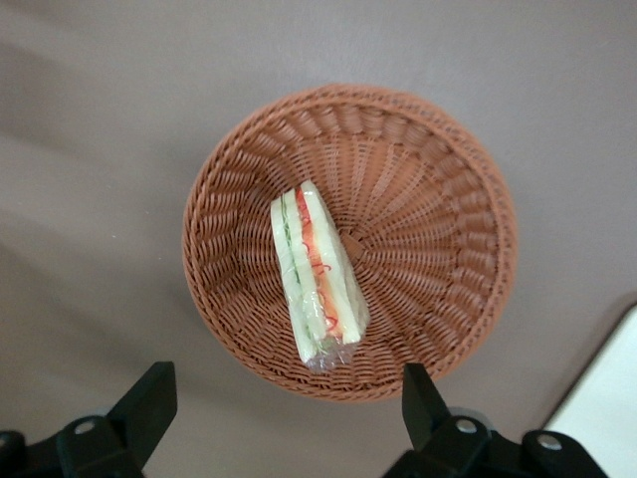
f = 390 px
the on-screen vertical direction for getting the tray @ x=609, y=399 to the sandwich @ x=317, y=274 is up
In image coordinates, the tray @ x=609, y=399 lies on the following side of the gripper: right.
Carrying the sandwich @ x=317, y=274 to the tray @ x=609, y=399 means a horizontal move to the right in the frame.
